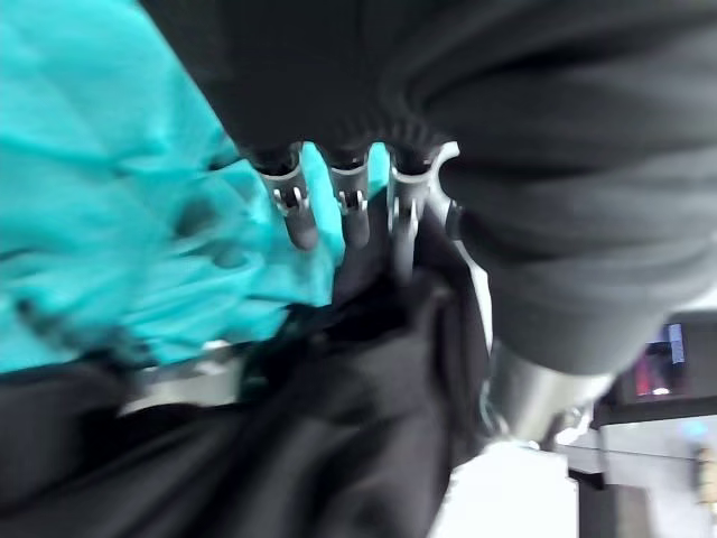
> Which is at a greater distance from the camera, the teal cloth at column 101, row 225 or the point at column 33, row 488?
teal cloth at column 101, row 225
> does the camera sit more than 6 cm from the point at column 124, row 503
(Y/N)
Y
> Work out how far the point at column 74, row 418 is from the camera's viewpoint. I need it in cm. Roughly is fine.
15
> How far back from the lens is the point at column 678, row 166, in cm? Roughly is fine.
5
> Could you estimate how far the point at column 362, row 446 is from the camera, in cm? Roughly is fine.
14
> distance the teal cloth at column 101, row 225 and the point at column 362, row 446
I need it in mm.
159
